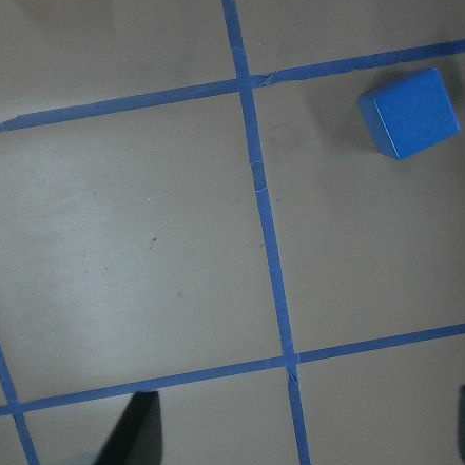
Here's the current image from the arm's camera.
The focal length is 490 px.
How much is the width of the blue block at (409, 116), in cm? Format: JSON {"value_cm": 6}
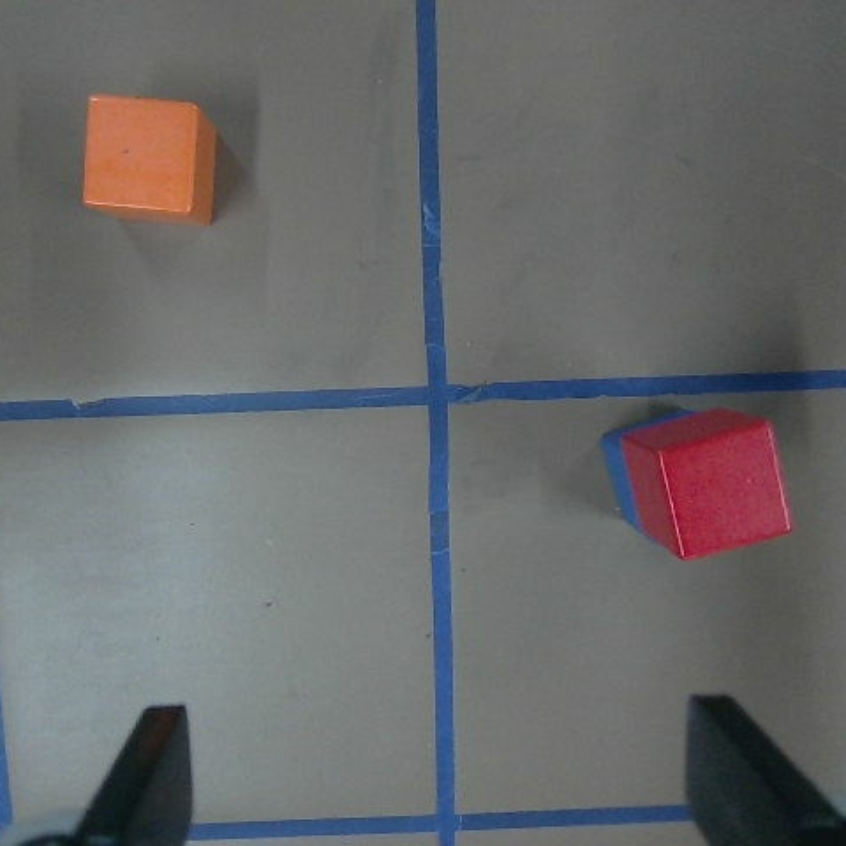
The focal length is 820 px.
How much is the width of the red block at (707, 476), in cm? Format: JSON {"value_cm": 7}
